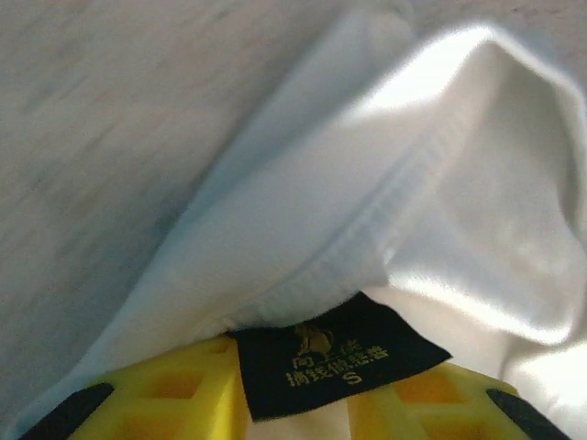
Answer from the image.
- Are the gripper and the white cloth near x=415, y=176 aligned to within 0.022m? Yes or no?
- no
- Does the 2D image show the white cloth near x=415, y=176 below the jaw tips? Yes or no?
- No.
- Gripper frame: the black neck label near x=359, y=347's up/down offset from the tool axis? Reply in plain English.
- Looking through the wrist camera, the vertical separation between the gripper's forward line and the black neck label near x=359, y=347 is 0.012m up.
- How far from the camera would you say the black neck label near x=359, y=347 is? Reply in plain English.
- The black neck label near x=359, y=347 sits 0.078m from the camera.
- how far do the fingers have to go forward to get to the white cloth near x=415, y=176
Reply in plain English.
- In the gripper's forward direction, the gap from the tips to the white cloth near x=415, y=176 measures 0.054m.
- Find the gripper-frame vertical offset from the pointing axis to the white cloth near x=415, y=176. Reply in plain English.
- For the arm to point straight at the white cloth near x=415, y=176, its up/down shift in the end effector's frame is 0.029m up.
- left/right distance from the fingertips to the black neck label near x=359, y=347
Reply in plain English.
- Seen from the wrist camera, the black neck label near x=359, y=347 is offset from the fingertips by 0.014m right.
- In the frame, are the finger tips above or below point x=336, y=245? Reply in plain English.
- In the frame, the finger tips are below point x=336, y=245.
